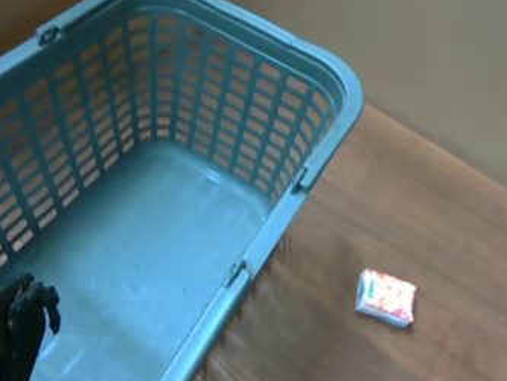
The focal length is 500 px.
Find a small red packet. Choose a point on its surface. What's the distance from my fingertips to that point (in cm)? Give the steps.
Where the fingertips would meet: at (288, 299), depth ≈ 9.5 cm
Small red packet: at (385, 293), depth ≈ 63.3 cm
Ahead = object depth - fingertip depth = 63.3 - 9.5 = 53.8 cm
Right of the fingertips ≈ 12.0 cm
Down from the fingertips ≈ 18.2 cm
Distance = sqrt(ahead^2 + right^2 + down^2) = sqrt(53.8^2 + 12.0^2 + 18.2^2) = 58.0 cm
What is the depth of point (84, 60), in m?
0.526
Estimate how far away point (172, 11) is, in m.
0.572
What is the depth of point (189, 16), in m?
0.570
